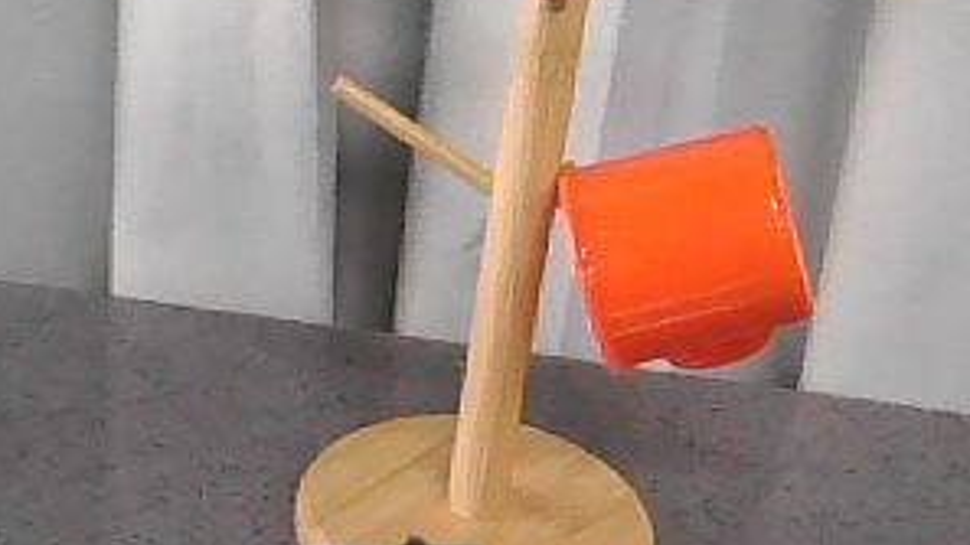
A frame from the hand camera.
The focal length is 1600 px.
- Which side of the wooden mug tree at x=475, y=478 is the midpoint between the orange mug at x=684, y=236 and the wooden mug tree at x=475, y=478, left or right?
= right
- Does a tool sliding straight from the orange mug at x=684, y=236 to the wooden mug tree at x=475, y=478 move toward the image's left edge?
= yes
